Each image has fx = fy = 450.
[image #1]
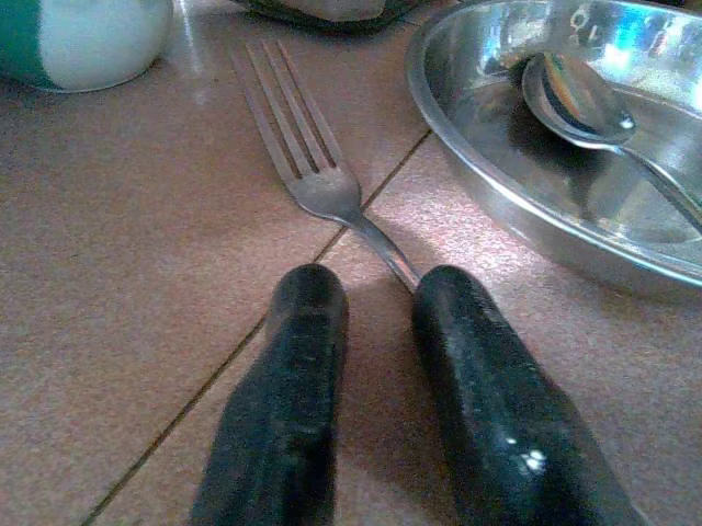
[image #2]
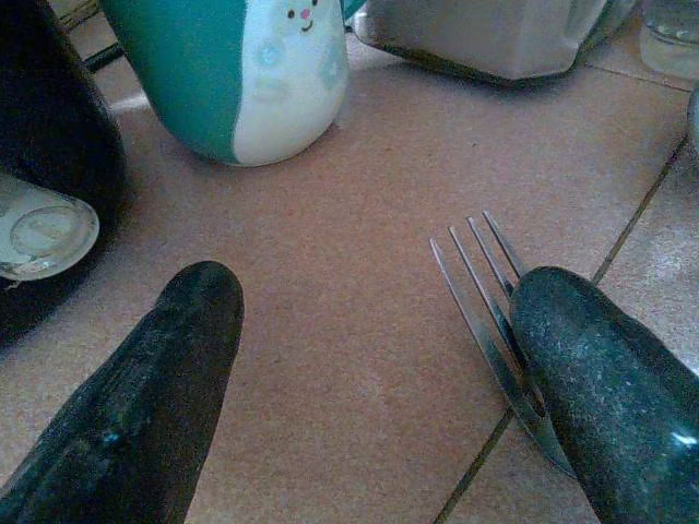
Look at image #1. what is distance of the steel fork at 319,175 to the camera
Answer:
About 13.7 cm.
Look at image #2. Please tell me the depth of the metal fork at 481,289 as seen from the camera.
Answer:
It's about 12.6 cm away.
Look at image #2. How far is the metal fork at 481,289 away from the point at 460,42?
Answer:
They're about 11.1 cm apart.
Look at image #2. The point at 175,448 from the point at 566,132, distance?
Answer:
roughly 16.3 cm
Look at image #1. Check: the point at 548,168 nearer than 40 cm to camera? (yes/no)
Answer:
yes
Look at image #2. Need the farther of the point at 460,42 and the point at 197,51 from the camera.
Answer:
That would be the point at 460,42.
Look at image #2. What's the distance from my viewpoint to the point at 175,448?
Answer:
I'd say 6.5 cm.
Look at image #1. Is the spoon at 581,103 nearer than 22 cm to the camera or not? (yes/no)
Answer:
yes
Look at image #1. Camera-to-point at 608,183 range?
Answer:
Maybe 14.7 cm.
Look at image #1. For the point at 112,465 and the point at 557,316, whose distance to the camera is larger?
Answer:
It's the point at 557,316.
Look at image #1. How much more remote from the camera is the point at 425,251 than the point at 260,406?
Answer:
Roughly 5.9 cm.
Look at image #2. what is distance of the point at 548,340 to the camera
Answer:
It's 8.1 cm away.
